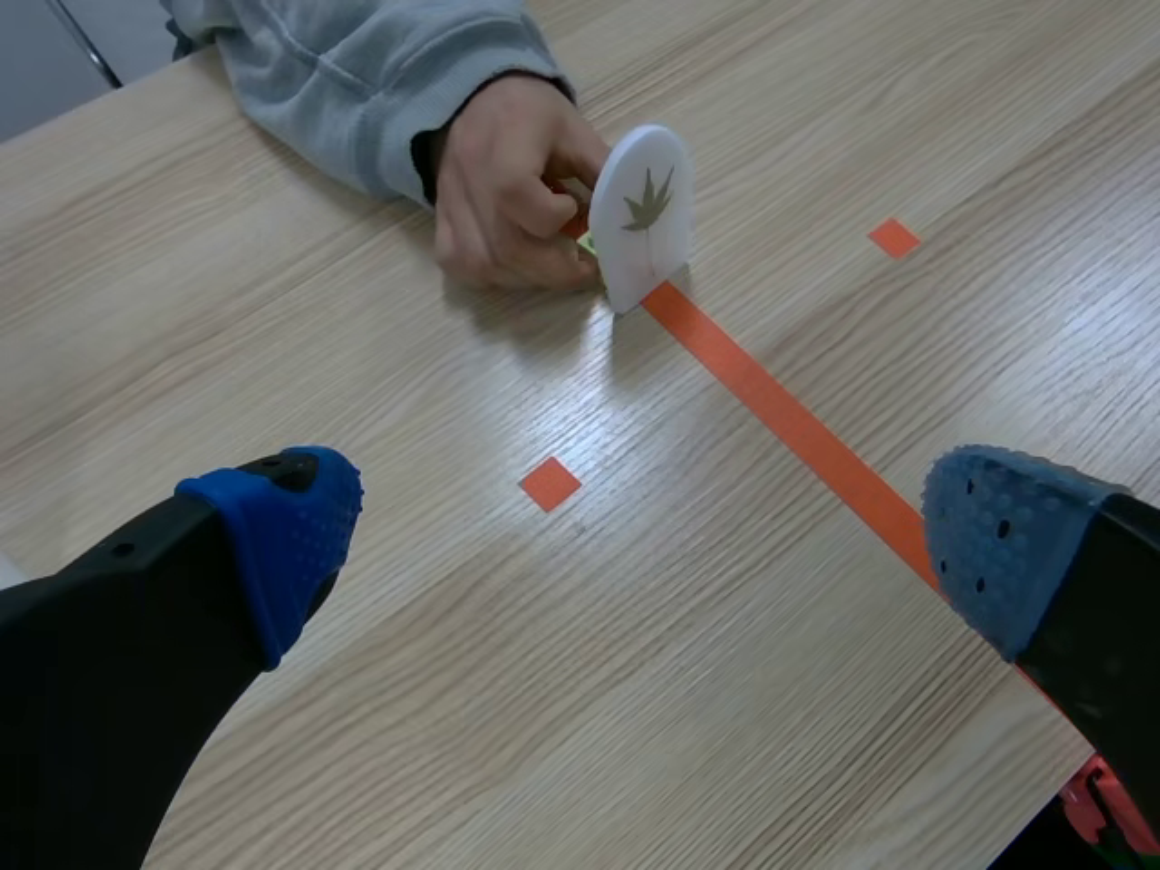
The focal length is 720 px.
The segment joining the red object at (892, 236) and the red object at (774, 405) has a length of 12.0 cm.
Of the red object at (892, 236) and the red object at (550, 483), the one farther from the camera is the red object at (892, 236).
